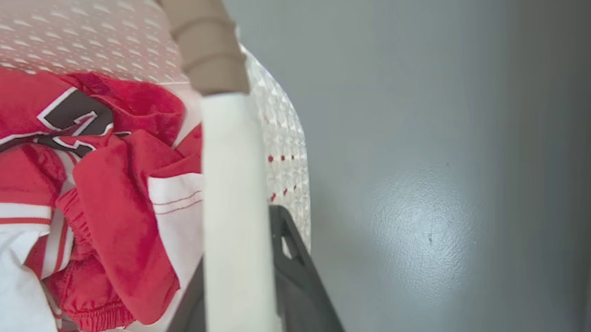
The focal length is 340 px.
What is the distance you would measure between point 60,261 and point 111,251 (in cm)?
5.1

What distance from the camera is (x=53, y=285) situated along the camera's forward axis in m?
0.170

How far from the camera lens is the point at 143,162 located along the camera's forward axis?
0.157 m

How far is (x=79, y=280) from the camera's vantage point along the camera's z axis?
0.558 feet

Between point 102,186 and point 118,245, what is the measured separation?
2.9 cm

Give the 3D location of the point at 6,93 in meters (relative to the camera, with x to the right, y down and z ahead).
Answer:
(-0.143, -0.037, 0.147)

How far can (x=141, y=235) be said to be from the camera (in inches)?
6.03

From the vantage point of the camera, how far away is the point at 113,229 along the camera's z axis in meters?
0.148

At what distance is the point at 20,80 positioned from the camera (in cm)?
15.2

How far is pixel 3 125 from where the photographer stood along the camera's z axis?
14.8 centimetres

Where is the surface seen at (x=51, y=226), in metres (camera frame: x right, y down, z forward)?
(-0.132, 0.033, 0.161)

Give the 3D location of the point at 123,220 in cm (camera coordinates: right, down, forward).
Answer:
(-8.2, 2.6, 14.9)

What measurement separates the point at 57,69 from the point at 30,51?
0.68 inches

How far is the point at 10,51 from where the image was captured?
0.146 m

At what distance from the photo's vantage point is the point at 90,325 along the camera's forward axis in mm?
170

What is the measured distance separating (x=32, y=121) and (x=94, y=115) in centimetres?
3.0
